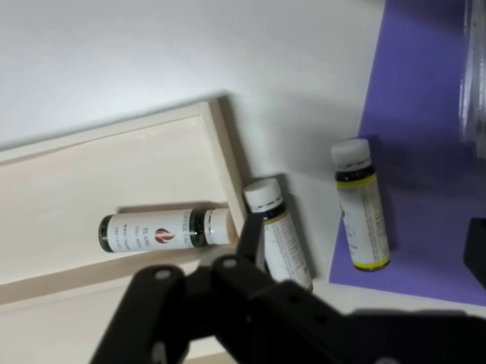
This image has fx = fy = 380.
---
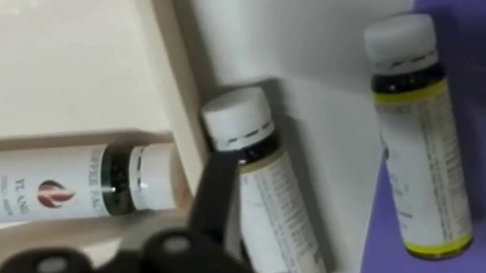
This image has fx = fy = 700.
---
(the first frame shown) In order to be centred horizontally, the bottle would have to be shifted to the left.
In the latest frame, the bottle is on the right.
